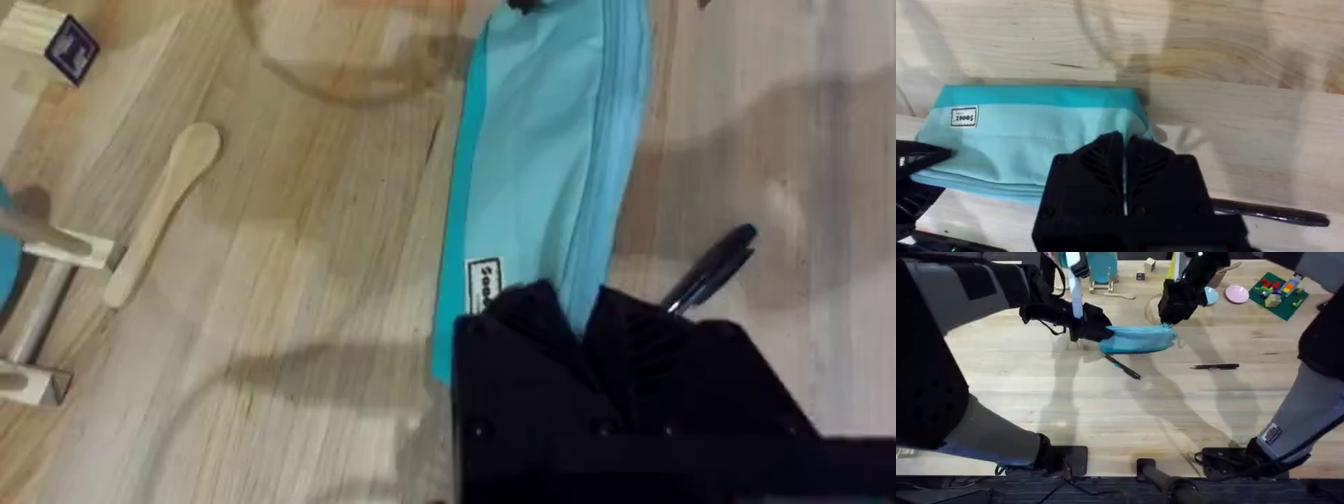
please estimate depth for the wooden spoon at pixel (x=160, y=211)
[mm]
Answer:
Approximately 279 millimeters
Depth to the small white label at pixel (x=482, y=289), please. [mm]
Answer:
Approximately 227 millimeters
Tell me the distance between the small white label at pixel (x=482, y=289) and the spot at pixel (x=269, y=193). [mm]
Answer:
Approximately 140 millimeters
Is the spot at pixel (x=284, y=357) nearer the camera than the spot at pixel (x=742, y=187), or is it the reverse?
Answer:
The spot at pixel (x=284, y=357)
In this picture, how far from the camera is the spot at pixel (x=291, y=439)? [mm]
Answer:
Approximately 252 millimeters
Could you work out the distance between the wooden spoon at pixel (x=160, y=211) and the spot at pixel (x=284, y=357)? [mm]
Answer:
Approximately 107 millimeters
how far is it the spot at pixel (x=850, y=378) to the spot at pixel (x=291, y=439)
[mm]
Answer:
Approximately 295 millimeters
